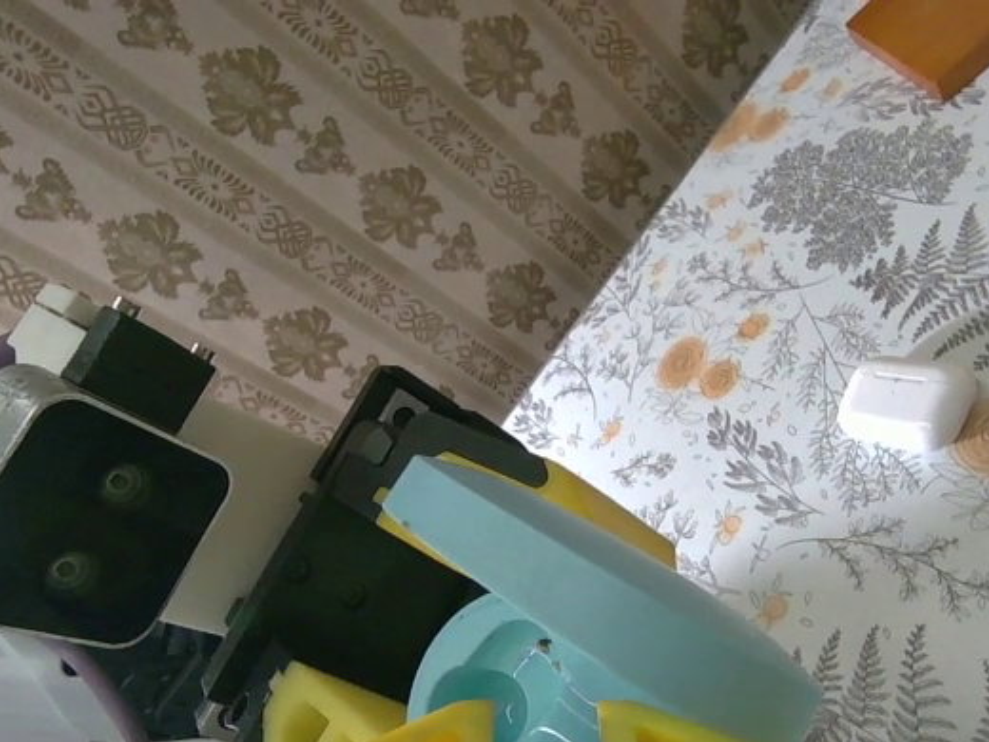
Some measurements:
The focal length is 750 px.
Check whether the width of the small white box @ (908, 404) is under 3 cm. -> No.
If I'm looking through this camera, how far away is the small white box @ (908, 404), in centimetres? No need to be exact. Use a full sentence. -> From the viewpoint of this photo, the small white box @ (908, 404) is 34 cm away.
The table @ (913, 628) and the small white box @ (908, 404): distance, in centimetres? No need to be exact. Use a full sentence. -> The distance of the table @ (913, 628) from the small white box @ (908, 404) is about 10 cm.
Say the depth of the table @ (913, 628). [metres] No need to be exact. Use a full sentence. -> Measured from the camera, the table @ (913, 628) is 0.32 m away.
